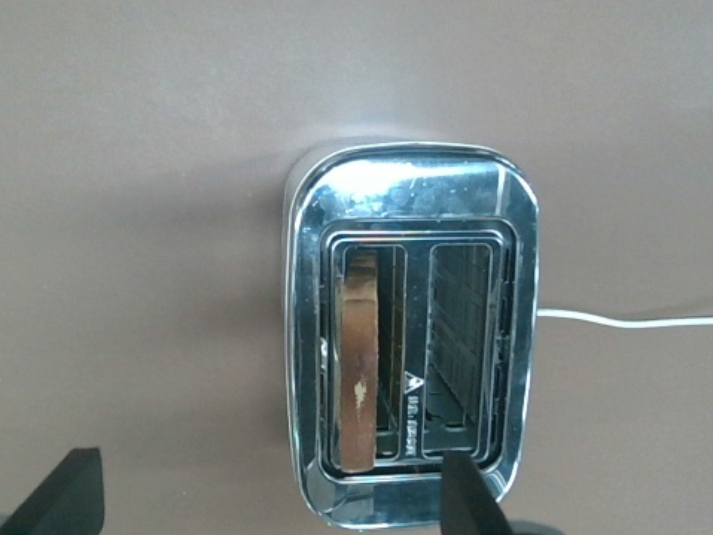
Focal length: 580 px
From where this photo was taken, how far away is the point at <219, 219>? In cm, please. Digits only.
50.3
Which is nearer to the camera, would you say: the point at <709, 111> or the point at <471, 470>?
point at <471, 470>
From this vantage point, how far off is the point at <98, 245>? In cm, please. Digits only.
49.2
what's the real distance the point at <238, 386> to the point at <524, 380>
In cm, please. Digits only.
27.4
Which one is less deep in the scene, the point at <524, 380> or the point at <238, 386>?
point at <524, 380>
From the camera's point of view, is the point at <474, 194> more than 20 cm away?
Yes
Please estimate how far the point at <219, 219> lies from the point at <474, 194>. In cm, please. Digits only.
25.0
